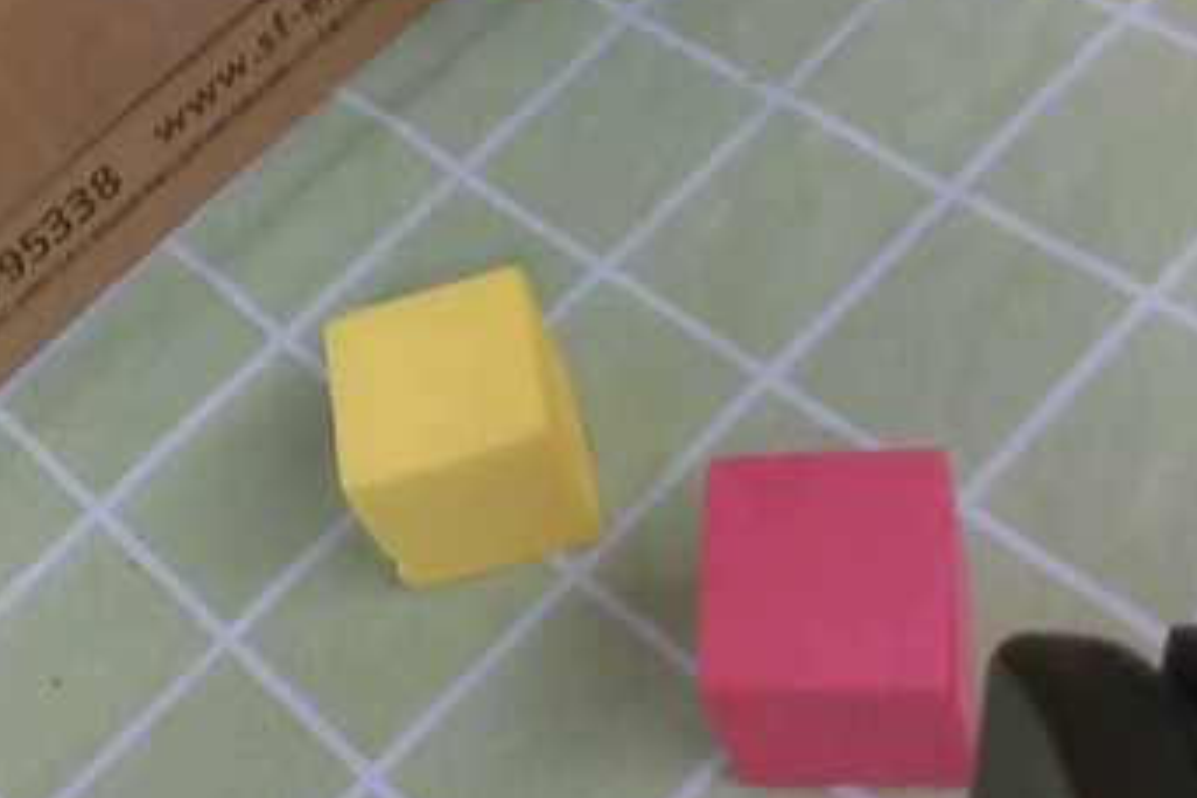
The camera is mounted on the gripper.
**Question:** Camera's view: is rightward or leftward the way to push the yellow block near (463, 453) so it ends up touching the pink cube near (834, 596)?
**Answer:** rightward

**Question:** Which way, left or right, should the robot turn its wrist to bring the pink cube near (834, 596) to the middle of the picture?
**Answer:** right

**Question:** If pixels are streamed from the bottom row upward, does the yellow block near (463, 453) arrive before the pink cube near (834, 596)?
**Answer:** no

